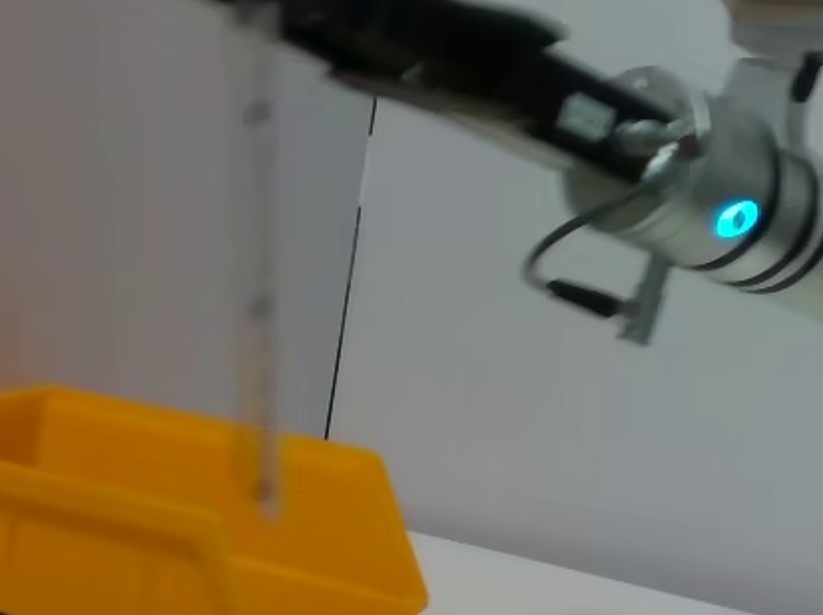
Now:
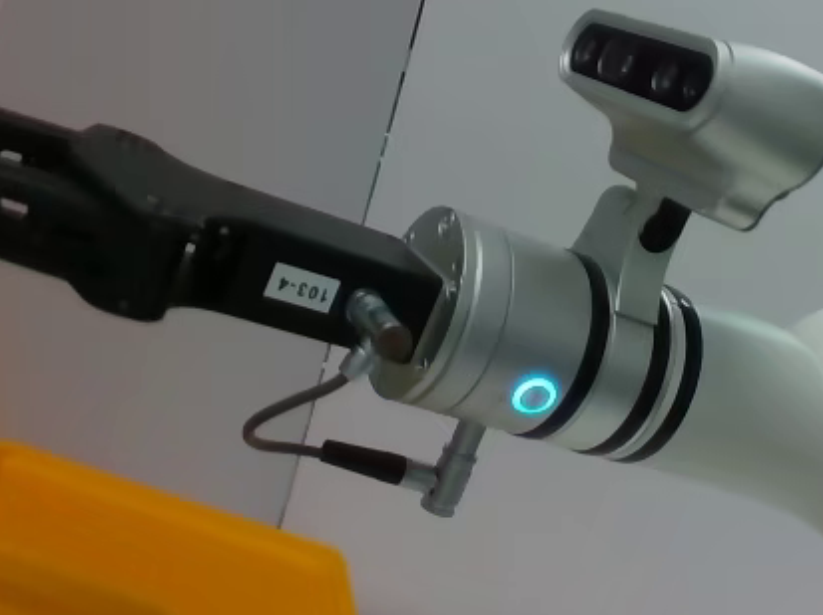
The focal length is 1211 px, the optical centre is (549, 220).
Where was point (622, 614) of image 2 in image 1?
[662, 491]
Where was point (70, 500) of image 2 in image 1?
[117, 433]
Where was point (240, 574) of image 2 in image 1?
[285, 484]
